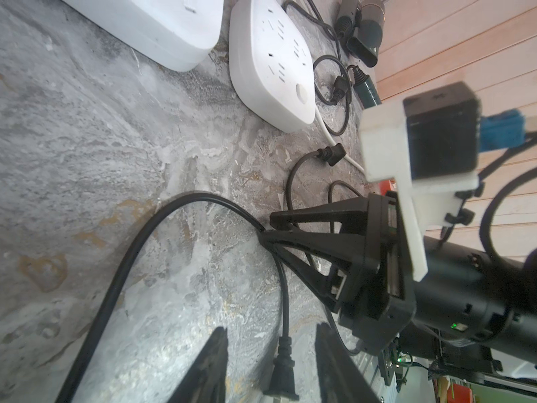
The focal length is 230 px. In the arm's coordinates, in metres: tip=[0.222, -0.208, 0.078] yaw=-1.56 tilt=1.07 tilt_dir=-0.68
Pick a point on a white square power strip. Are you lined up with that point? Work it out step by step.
White square power strip: pixel (270, 57)
Where the gripper would land if it went straight down: (191, 316)
Offset right in the image ≈ 0.028 m
Offset up in the image ≈ 0.180 m
Image right, in the arm's axes = (cos(yaw), sin(yaw)) = (cos(-1.56), sin(-1.56)) = (0.011, -1.000)
Image up, in the arm's axes = (-sin(yaw), cos(yaw)) = (1.000, 0.011)
Move = offset right · image right + offset up · image up = 0.028 · (0.011, -1.000) + 0.180 · (1.000, 0.011) = (0.180, -0.026) m
Target = tip + move = (0.222, -0.208) + (0.180, -0.026) = (0.402, -0.234) m
Length of the move = √(0.180² + (-0.026)²) = 0.182 m
Lined up (within 0.02 m)? 0.182 ≥ 0.02, so no
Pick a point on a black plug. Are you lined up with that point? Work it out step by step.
Black plug: pixel (330, 154)
Where the gripper would land if it went straight down: (191, 316)
Offset right in the image ≈ 0.162 m
Offset up in the image ≈ 0.157 m
Image right, in the arm's axes = (cos(yaw), sin(yaw)) = (cos(-1.56), sin(-1.56)) = (0.011, -1.000)
Image up, in the arm's axes = (-sin(yaw), cos(yaw)) = (1.000, 0.011)
Move = offset right · image right + offset up · image up = 0.162 · (0.011, -1.000) + 0.157 · (1.000, 0.011) = (0.159, -0.160) m
Target = tip + move = (0.222, -0.208) + (0.159, -0.160) = (0.381, -0.368) m
Length of the move = √(0.159² + (-0.160)²) = 0.226 m
Lined up (within 0.02 m)? 0.226 ≥ 0.02, so no
